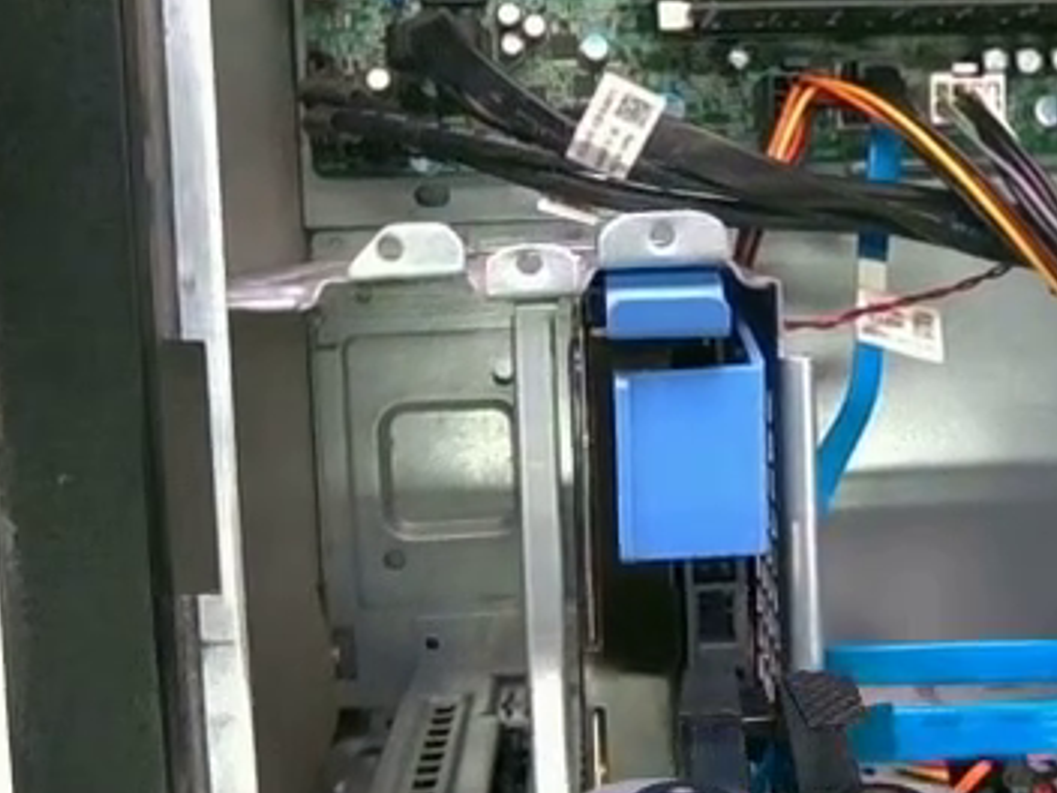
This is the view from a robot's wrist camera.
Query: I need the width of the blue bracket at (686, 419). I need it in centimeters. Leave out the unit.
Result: 2.2
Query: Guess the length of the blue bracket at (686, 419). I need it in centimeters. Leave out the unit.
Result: 4.0
